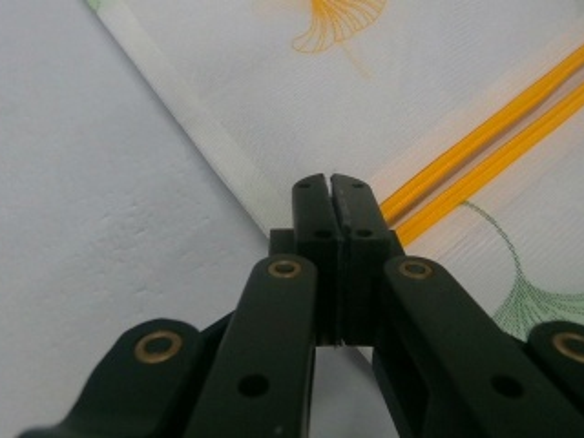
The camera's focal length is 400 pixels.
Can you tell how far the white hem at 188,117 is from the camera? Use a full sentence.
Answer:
The white hem at 188,117 is at a depth of 0.135 m.
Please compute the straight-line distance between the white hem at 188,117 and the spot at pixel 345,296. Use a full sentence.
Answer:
The estimated distance from the spot at pixel 345,296 to the white hem at 188,117 is 0.087 m.
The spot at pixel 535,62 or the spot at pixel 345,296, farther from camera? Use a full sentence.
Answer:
Of the spot at pixel 535,62 and the spot at pixel 345,296, the one sitting further away is the spot at pixel 535,62.
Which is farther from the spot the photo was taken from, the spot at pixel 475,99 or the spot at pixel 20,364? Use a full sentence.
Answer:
In this photo, of the spot at pixel 475,99 and the spot at pixel 20,364, the more distant one is the spot at pixel 475,99.
